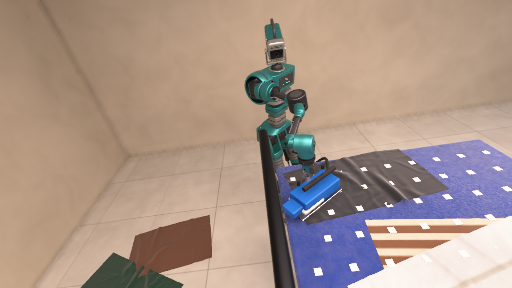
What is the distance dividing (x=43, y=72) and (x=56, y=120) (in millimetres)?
454

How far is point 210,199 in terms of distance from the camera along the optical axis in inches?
90.12

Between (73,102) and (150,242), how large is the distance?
1.720m

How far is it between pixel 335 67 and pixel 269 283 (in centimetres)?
232.9

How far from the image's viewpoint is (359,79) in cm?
274.3

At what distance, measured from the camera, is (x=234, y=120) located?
2967 mm

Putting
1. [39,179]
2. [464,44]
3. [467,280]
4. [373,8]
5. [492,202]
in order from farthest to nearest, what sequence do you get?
[464,44] > [373,8] > [39,179] > [492,202] > [467,280]

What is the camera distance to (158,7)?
7.380ft

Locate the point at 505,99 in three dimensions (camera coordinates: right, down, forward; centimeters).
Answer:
(331.8, -59.2, 298.1)

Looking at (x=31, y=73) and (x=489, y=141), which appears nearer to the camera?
(x=31, y=73)

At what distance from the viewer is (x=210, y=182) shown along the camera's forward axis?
2.509 m

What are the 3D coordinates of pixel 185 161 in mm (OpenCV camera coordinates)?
(-921, 229, 2929)

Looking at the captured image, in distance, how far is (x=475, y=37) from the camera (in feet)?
8.335

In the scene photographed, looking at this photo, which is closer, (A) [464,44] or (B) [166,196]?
(B) [166,196]

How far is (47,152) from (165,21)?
1.673 metres

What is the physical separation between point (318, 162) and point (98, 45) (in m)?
2.627

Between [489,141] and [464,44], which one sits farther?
[464,44]

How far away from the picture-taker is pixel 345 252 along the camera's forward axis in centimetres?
79.1

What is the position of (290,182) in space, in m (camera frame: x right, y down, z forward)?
(0.171, 0.191, 1.112)

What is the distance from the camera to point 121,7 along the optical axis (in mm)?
2235

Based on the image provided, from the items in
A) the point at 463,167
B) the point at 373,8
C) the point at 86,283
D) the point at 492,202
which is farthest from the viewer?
the point at 373,8

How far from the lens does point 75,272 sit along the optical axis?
1822mm

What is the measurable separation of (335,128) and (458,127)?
1.397 m
